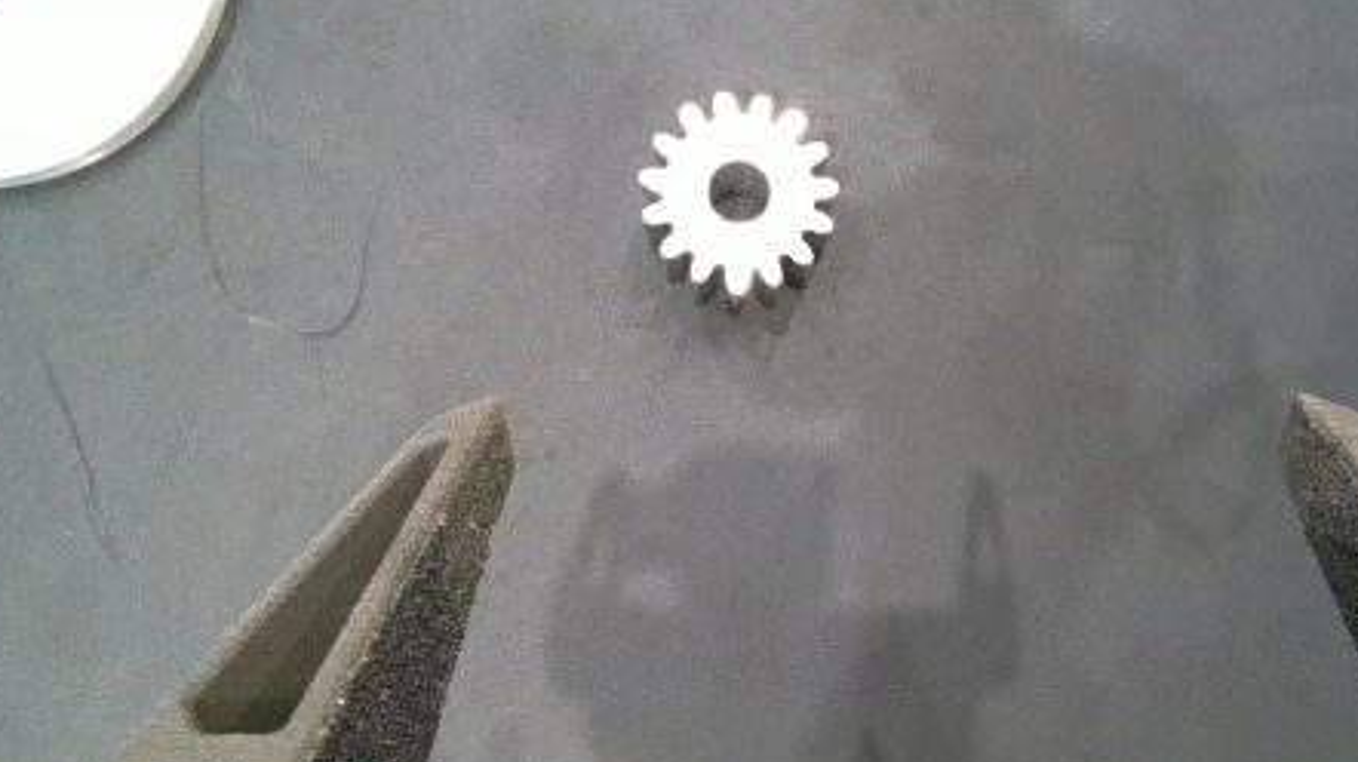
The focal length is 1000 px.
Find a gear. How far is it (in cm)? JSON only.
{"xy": [738, 216], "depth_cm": 27.1}
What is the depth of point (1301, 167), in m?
0.292
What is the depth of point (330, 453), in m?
0.275
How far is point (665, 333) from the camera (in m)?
0.280
